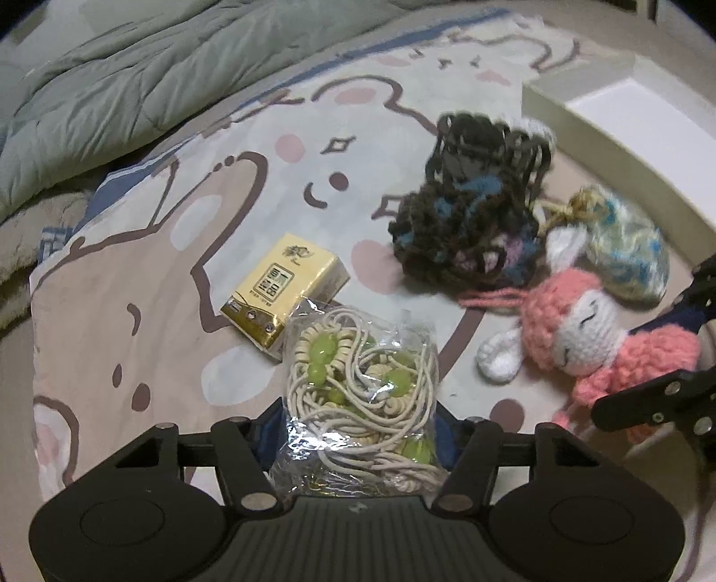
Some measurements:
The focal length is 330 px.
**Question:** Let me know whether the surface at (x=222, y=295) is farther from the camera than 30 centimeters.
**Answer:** No.

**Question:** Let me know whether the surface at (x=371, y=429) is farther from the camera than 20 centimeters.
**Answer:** No.

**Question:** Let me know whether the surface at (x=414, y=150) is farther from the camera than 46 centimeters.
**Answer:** No.

